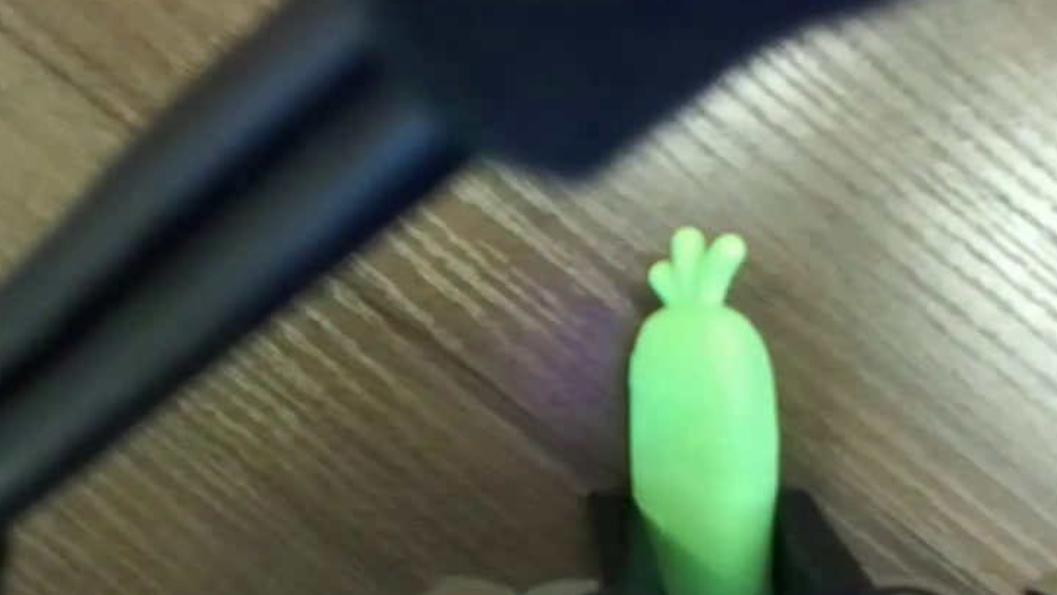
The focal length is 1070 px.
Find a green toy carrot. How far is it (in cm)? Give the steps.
Location: (704, 416)
Edge pixels: (630, 495), (779, 495)
Size in the image = 779 - 630 = 149 px
Real size ≈ 2.2 cm
Depth = focal length × real size / size in the image = 1070 × 2.2 / 149 = 15.8 cm
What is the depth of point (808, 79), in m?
0.17
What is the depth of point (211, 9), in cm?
16.4
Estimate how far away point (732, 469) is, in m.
0.16
